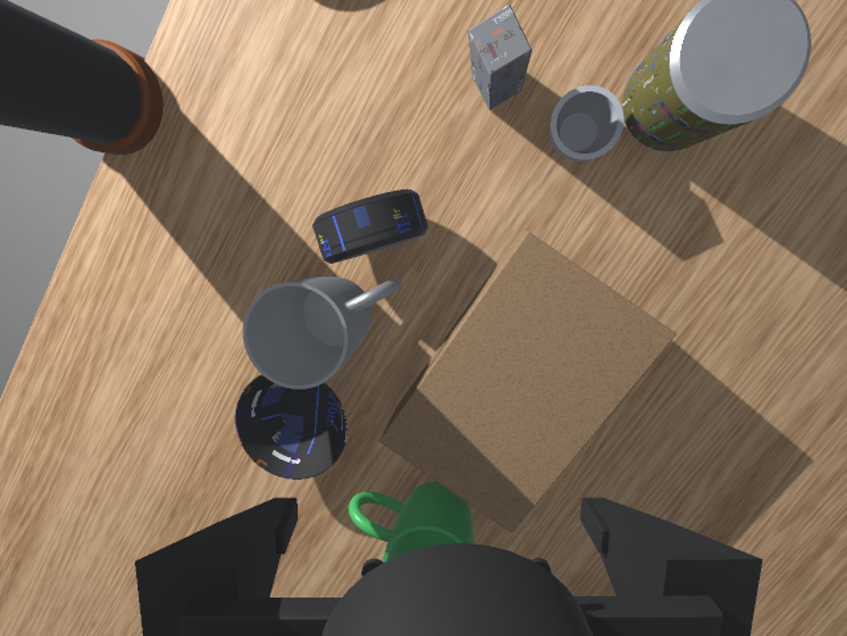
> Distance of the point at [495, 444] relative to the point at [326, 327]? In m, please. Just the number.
0.18
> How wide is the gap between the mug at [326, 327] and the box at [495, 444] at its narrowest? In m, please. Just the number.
0.05
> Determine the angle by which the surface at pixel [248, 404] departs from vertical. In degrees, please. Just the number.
27
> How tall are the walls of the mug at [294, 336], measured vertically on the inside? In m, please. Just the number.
0.10
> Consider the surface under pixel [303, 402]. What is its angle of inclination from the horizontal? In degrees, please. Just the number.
0
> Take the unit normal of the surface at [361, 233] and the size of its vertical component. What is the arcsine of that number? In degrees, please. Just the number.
88
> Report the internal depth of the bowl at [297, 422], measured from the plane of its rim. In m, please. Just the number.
0.04
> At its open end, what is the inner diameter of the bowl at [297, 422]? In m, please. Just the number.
0.10
